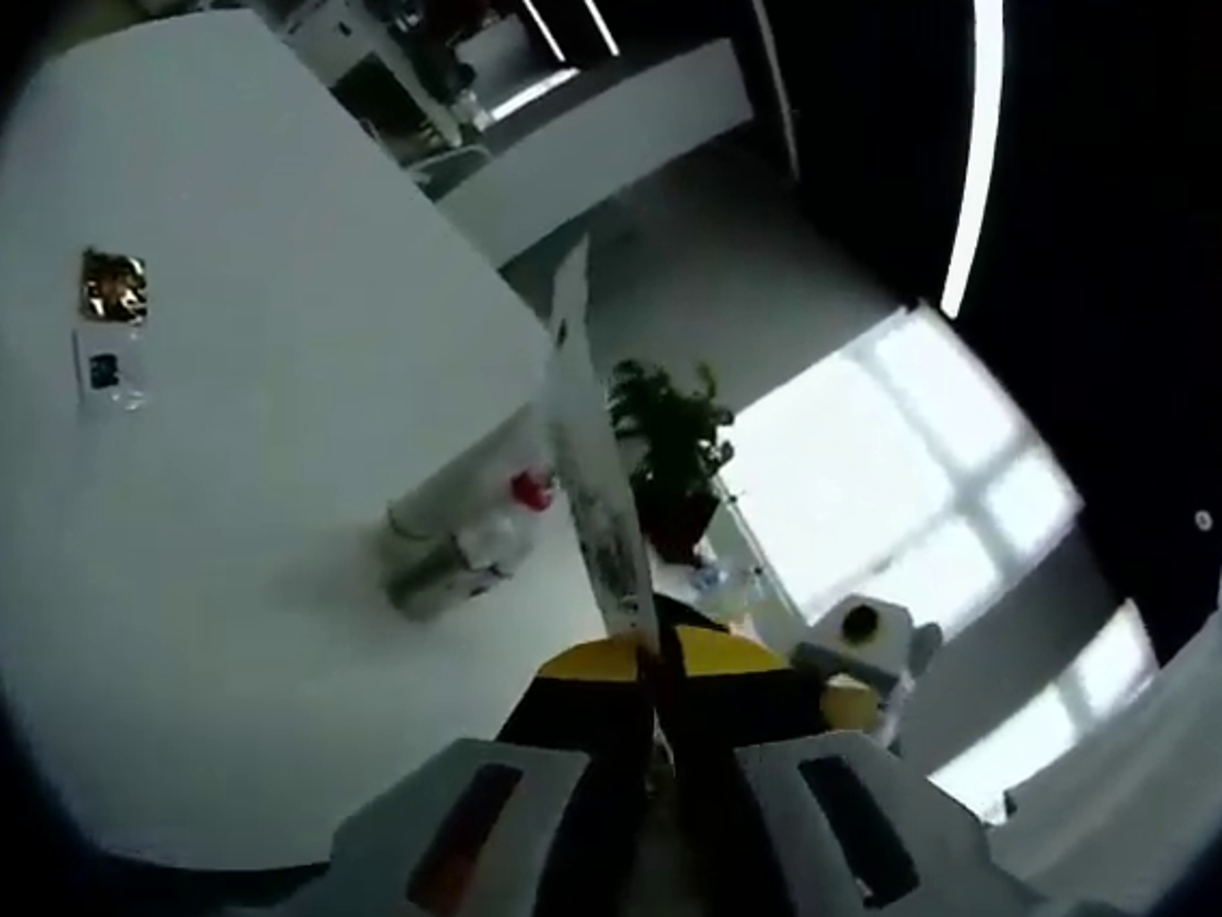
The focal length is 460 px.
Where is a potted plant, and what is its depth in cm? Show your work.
Pixel: (670, 425)
Edges: (671, 375), (671, 560)
Size in pixels = 560 − 375 = 185 px
Physical size ≈ 47.0 cm
Distance = focal length × physical size / size in pixels = 460 × 47.0 / 185 = 116.9 cm
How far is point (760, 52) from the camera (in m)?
2.32
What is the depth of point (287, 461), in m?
0.26
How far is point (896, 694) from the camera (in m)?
0.20
